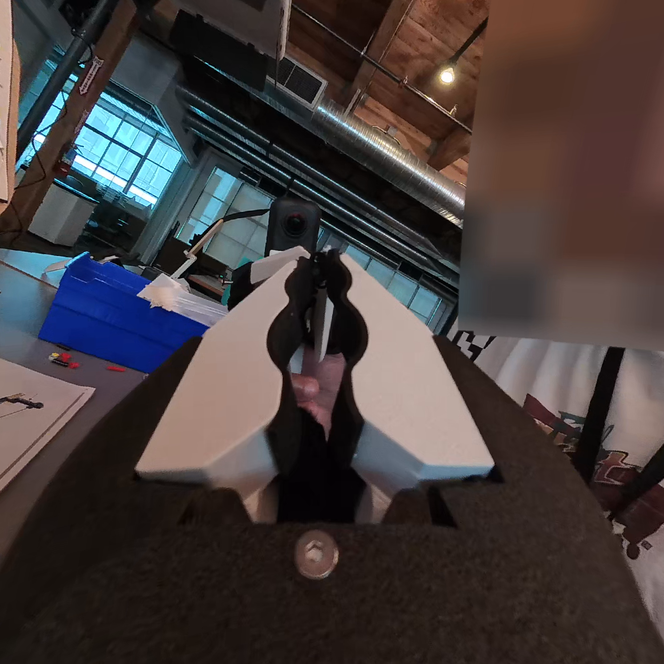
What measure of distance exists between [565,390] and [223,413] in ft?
1.169

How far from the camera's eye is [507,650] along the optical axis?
0.045 meters

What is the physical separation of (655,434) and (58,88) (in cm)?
96.9

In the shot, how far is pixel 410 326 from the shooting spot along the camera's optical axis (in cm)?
10.1

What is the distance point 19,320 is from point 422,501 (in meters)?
0.600

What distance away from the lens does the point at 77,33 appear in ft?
1.955

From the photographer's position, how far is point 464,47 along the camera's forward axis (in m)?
2.842

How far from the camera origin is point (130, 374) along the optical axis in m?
0.497

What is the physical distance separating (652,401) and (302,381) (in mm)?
257

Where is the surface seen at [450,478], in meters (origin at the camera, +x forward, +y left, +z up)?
(0.067, -0.021, -0.026)

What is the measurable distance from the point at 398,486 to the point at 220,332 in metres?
0.058

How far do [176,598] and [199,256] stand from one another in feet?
14.660

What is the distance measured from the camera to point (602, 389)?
306 millimetres

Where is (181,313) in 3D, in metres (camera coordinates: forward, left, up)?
(0.542, 0.234, 0.032)

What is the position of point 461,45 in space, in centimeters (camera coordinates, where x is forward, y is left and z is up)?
(290.3, -109.0, 246.4)

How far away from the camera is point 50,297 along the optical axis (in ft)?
2.026

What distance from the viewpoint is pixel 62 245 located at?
4.649 meters

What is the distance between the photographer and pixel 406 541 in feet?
0.177
